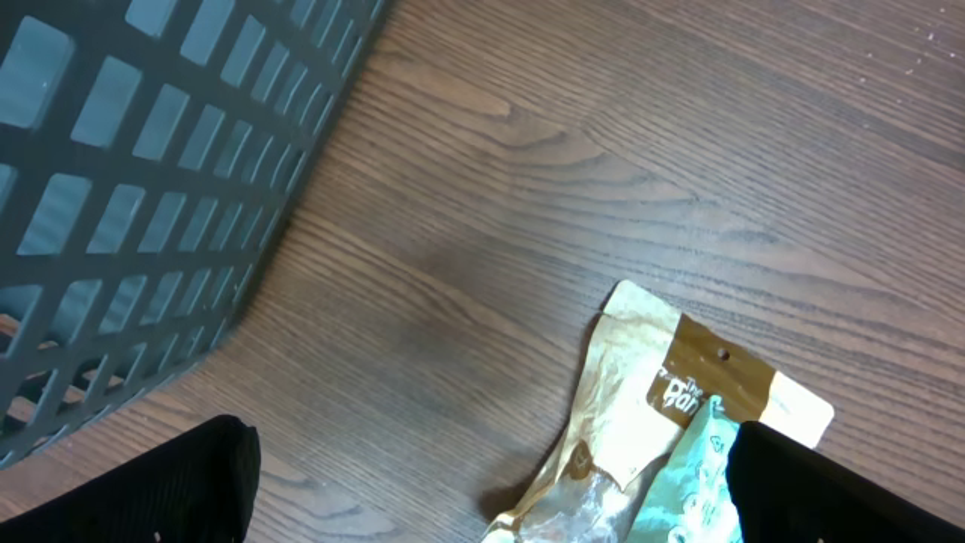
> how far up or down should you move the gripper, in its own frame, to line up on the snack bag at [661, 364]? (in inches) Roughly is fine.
In the end effector's frame, the vertical correction needed to align with the snack bag at [661, 364] is 5 inches down.
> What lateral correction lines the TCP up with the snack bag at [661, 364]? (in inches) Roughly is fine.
Roughly 4 inches to the right for the snack bag at [661, 364].
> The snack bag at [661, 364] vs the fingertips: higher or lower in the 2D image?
The snack bag at [661, 364] is higher in the 2D image.
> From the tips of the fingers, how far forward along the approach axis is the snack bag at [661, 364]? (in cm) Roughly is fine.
I'd say 18 centimetres.
